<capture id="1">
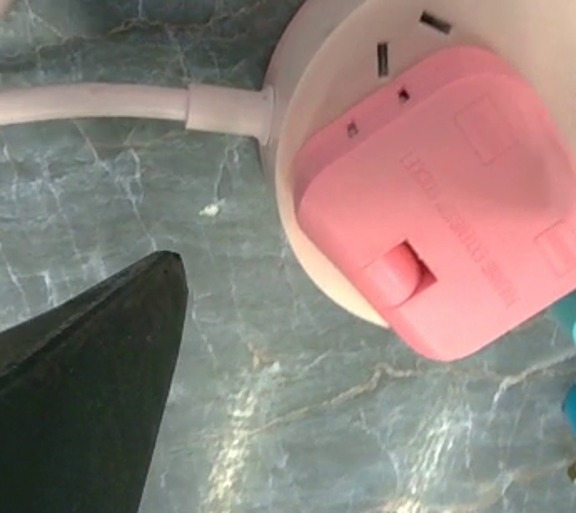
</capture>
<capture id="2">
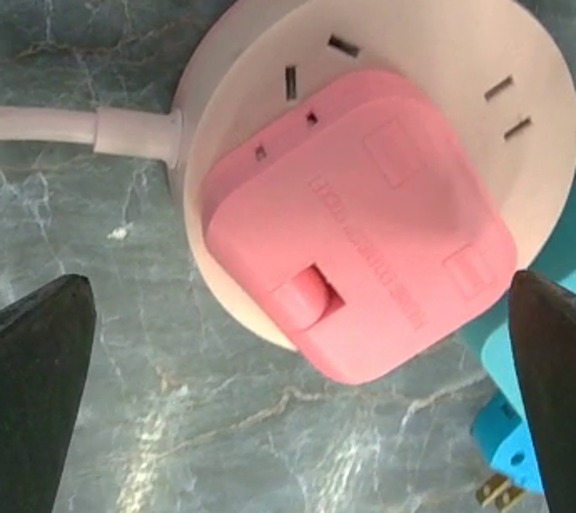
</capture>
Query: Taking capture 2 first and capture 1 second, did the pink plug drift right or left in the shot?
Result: right
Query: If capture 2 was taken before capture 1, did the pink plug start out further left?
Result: yes
